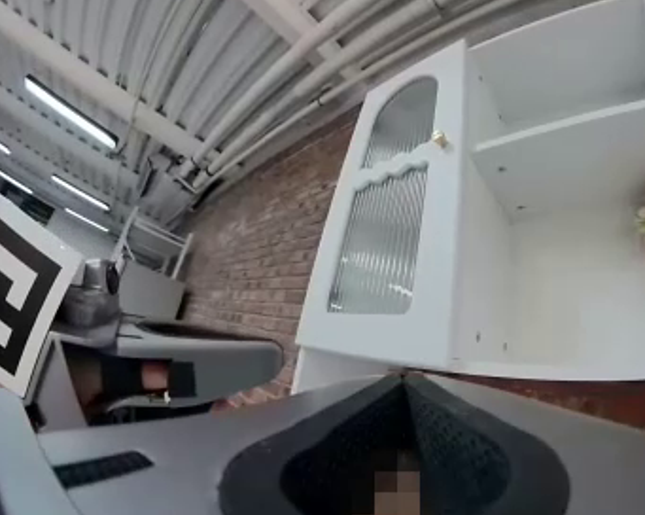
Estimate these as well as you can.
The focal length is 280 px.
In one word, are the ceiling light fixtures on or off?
On
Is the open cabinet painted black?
No, the open cabinet is white.
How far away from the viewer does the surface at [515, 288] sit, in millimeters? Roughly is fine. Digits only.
465
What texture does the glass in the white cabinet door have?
Vertical ribbed lines
